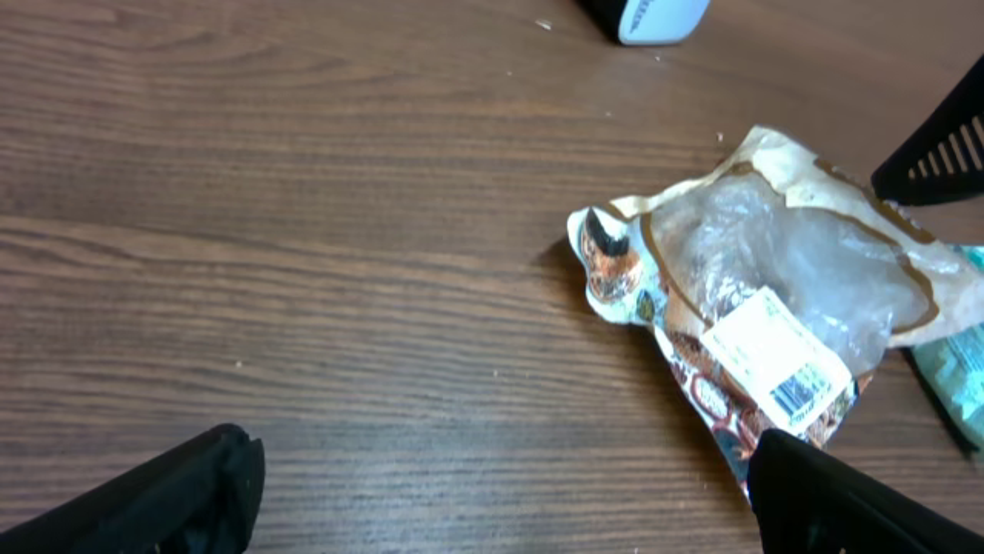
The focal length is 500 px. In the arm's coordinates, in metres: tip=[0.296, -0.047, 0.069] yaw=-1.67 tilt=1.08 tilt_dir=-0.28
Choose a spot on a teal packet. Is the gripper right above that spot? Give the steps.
Teal packet: pixel (947, 356)
Spot straight below the gripper: (409, 520)
Offset right in the image ≈ 0.278 m
Offset up in the image ≈ 0.091 m
Image right, in the arm's axes = (cos(yaw), sin(yaw)) = (cos(-1.67), sin(-1.67)) = (-0.099, -0.995)
Image up, in the arm's axes = (-sin(yaw), cos(yaw)) = (0.995, -0.099)
Move = offset right × image right + offset up × image up = 0.278 × (-0.099, -0.995) + 0.091 × (0.995, -0.099) = (0.063, -0.286) m
Goal = tip + move = (0.296, -0.047) + (0.063, -0.286) = (0.359, -0.333) m
Distance to move = √(0.063² + (-0.286)²) = 0.293 m
Lined up (within 0.02 m)? 0.293 ≥ 0.02, so no
